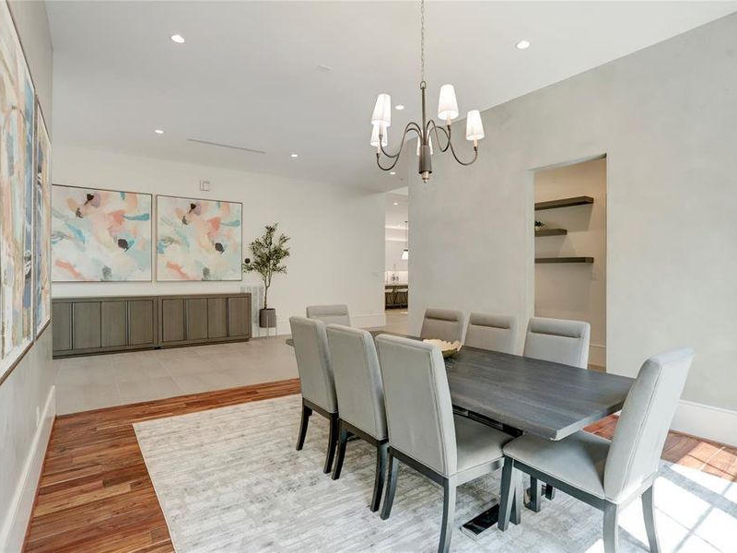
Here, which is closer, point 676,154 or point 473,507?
point 473,507

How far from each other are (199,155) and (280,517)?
5798 millimetres

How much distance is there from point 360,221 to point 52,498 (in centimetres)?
734

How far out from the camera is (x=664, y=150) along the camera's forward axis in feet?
11.1

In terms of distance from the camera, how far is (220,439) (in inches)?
126

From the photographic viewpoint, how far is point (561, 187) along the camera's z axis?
5.62 metres

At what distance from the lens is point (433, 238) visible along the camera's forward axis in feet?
18.2

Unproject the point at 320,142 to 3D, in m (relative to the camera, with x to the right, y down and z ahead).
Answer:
(-0.67, -1.86, 5.83)

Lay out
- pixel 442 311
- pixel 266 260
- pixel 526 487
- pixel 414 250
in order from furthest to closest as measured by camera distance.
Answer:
pixel 266 260, pixel 414 250, pixel 442 311, pixel 526 487

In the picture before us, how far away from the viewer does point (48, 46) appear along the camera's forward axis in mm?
3214

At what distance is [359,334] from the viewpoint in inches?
86.0

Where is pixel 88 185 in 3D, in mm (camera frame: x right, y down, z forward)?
(-4155, -1350, 6351)

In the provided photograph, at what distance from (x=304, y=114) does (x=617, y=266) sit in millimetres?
3616

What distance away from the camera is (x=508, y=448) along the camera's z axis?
1952mm

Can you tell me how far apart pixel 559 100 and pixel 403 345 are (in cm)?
350

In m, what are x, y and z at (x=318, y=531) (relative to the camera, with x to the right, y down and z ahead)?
(-0.24, 1.25, 2.06)

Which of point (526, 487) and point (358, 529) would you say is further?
point (526, 487)

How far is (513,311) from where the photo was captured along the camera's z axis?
4.54 m

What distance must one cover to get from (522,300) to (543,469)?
2896 mm

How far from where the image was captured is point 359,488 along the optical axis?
247 centimetres

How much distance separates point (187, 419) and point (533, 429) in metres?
3.05

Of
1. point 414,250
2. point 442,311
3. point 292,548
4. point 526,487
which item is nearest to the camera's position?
point 292,548

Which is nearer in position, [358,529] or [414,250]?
[358,529]
